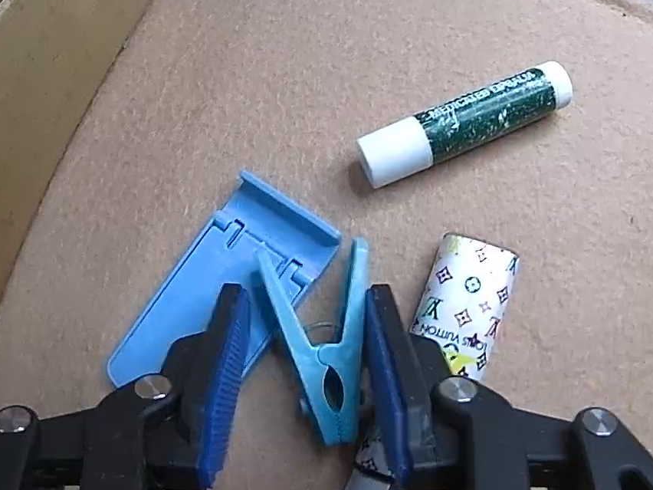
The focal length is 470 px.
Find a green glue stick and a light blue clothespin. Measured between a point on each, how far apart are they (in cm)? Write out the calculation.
Green glue stick: pixel (406, 147), depth: about 12.9 cm
Light blue clothespin: pixel (329, 369), depth: about 11.2 cm
Offset in the image plane: about 6.0 cm
Depth offset = 12.9 - 11.2 = 1.7 cm
Total distance = sqrt(offset in the image plane^2 + depth offset^2) = sqrt(6.0^2 + 1.7^2) = 6.2 cm
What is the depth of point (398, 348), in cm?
9.1
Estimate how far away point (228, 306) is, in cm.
10.9
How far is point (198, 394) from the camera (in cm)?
7.7
